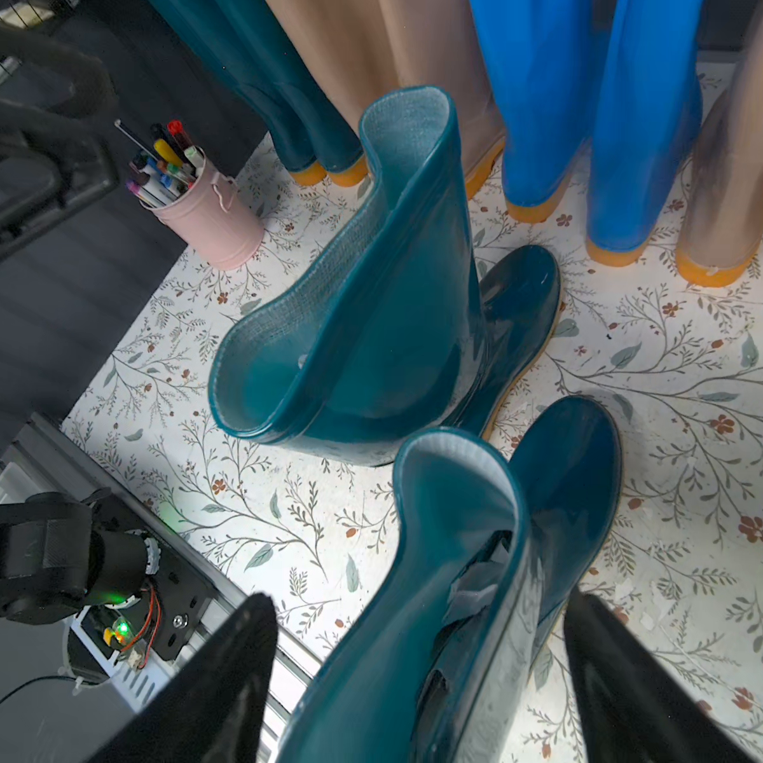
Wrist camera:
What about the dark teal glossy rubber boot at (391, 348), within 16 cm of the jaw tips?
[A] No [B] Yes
[B]
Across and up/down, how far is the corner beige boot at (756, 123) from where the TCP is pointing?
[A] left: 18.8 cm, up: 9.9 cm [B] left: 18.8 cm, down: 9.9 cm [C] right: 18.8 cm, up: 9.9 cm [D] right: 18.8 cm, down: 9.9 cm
[C]
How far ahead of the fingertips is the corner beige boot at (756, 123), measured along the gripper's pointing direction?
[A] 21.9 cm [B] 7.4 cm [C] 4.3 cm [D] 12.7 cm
[A]
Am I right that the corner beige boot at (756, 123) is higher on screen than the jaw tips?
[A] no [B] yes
[B]
